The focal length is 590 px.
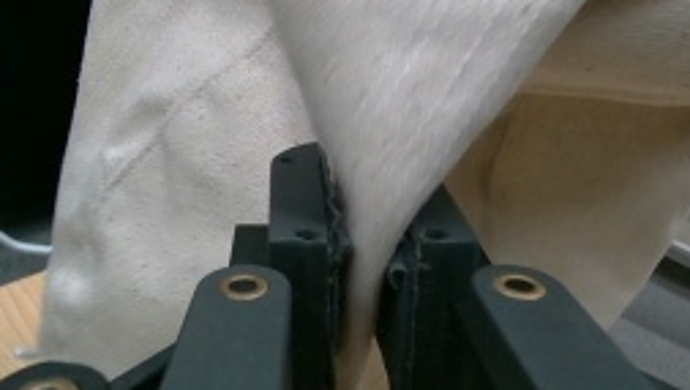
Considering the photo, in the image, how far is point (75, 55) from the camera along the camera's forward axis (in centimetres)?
137.5

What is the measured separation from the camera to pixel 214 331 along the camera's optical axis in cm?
6.3

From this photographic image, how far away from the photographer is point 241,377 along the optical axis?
0.186 feet

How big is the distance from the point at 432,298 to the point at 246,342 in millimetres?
30

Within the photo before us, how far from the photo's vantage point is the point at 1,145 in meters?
1.362

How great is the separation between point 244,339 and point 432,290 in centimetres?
2.9

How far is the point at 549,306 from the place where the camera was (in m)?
0.070

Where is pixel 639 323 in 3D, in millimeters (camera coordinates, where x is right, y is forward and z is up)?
(484, 1038, -210)

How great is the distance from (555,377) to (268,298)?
0.031 metres

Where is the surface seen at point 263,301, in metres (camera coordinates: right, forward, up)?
(-0.009, 0.068, -0.012)

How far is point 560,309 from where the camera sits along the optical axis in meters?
0.069

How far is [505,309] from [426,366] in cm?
1.9

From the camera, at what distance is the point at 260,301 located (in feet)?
0.223

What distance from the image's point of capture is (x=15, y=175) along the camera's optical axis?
143.1 cm

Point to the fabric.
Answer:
(426, 20)
